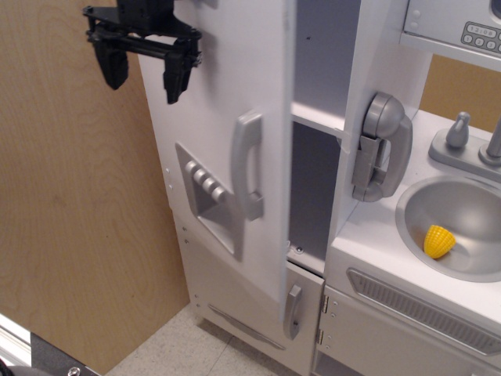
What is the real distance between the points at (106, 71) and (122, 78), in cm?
2.2
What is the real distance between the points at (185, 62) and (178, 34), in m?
0.025
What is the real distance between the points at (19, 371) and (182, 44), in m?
0.262
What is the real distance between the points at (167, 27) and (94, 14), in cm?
6.3
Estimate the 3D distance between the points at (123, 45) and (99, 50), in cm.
2.1
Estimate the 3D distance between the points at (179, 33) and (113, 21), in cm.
5.6
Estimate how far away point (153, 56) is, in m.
0.401
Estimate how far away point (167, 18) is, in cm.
39.4
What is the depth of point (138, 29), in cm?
37.9
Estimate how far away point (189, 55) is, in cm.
39.1
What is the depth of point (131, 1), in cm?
36.4
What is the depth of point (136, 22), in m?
0.376
